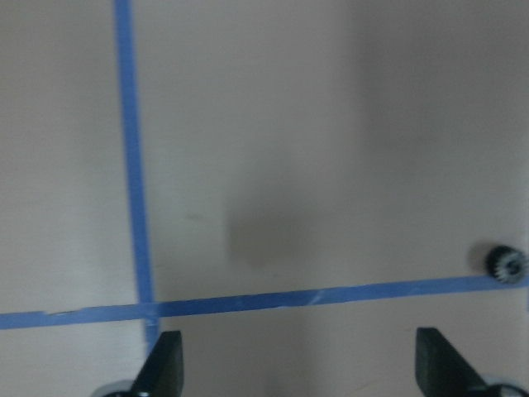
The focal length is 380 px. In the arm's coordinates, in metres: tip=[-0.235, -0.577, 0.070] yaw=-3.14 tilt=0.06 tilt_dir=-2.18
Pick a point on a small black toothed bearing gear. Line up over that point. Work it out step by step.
Small black toothed bearing gear: at (507, 264)
Going straight down, the gripper lands at: (283, 285)
Error right in the image ≈ 0.140 m
Error up in the image ≈ 0.010 m
Image right, in the arm's axes = (cos(yaw), sin(yaw)) = (cos(-3.14), sin(-3.14)) = (-1.000, -0.002)
Image up, in the arm's axes = (-sin(yaw), cos(yaw)) = (0.002, -1.000)
Move = error right * image right + error up * image up = 0.140 * (-1.000, -0.002) + 0.010 * (0.002, -1.000) = (-0.140, -0.010) m
Target = tip + move = (-0.235, -0.577) + (-0.140, -0.010) = (-0.375, -0.587) m
Distance to move = sqrt((-0.140)^2 + (-0.010)^2) = 0.140 m
Lined up before the move (within 0.02 m)? 0.140 >= 0.02, so no
